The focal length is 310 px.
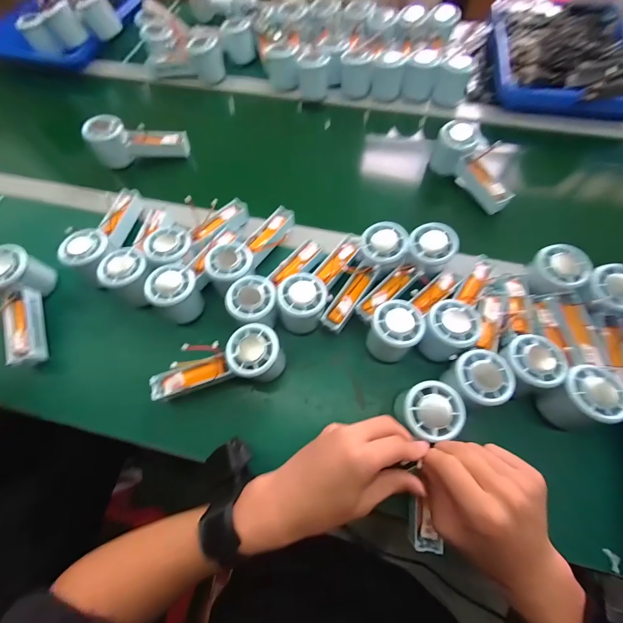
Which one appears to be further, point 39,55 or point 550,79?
point 39,55

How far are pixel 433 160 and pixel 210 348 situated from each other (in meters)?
0.465

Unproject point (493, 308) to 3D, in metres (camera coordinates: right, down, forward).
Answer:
(0.216, -0.004, 0.365)

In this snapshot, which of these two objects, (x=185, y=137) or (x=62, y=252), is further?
(x=185, y=137)

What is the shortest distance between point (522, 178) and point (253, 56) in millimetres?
1436

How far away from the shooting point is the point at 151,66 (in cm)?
62.3

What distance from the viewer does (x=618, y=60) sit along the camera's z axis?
0.531 meters

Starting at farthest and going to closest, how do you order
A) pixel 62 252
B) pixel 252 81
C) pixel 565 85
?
pixel 252 81 → pixel 565 85 → pixel 62 252

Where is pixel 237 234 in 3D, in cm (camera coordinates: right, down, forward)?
(-10.5, -10.9, 43.5)

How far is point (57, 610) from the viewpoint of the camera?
0.750ft

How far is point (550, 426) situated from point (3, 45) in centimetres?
122.5

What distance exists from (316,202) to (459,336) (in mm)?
473

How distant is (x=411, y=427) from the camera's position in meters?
0.299

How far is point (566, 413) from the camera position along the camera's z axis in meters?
0.316

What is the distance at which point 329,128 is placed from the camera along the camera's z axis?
2.143 feet

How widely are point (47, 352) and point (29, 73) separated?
801mm

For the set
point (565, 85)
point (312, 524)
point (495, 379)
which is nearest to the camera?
point (312, 524)

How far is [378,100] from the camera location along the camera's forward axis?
24.01 inches

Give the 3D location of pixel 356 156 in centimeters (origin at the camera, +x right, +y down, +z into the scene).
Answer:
(9.6, -33.1, 65.4)

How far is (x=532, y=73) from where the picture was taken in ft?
1.663

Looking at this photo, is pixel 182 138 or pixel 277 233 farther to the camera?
pixel 182 138

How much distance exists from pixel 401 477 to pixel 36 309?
1.577 ft

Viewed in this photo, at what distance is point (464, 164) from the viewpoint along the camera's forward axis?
0.475 m
